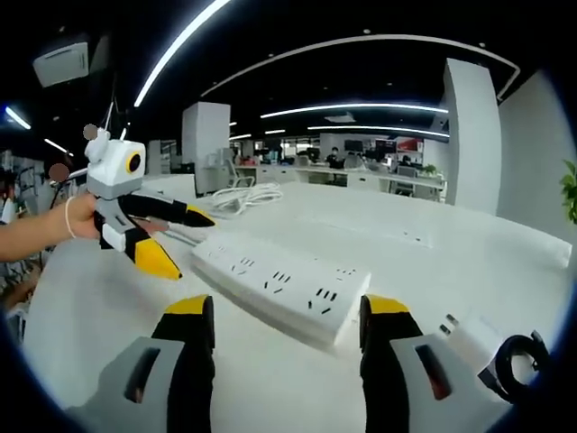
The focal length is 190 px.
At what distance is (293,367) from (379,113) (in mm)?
5570

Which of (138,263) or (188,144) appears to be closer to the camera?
(138,263)

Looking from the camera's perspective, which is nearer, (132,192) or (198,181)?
(132,192)

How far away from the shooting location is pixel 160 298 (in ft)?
0.533

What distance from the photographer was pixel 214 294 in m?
0.182

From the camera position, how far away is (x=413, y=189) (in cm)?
337.5

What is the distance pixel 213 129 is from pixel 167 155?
1.873 m

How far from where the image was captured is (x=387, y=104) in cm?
339.8

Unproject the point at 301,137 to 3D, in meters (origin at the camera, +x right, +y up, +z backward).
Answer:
(0.407, 2.177, -4.953)

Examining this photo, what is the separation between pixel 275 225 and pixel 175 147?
19.294ft

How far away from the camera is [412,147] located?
13.698 feet

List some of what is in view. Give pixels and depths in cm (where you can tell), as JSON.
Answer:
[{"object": "black cable", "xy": [518, 356]}, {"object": "white charger", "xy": [471, 338]}, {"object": "power strip", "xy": [279, 284], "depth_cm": 16.2}]

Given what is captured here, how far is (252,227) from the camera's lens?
0.374 metres

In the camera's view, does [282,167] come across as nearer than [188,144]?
Yes

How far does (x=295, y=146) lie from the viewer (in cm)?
500.0

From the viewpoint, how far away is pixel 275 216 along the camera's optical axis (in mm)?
446

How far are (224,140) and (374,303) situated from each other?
17.089ft

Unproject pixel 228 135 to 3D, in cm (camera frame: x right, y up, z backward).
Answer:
(-156.3, 215.9, -462.6)
